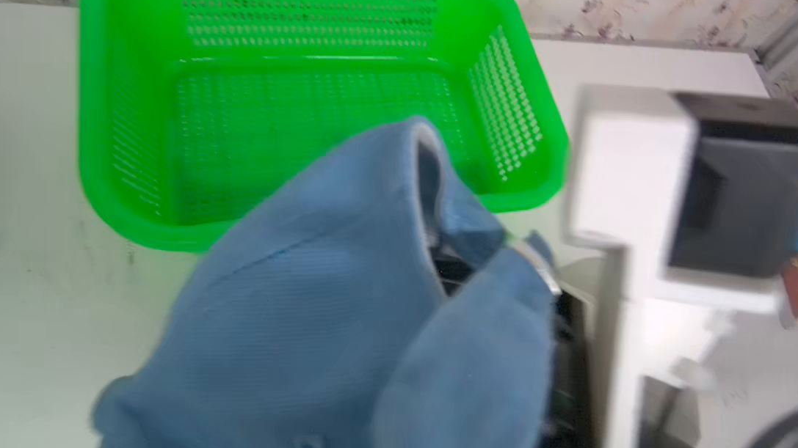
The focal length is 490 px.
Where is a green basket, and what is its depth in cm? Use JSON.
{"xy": [255, 52], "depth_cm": 49.3}
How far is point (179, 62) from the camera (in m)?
0.470
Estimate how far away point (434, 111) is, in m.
0.535
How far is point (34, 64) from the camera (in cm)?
44.4
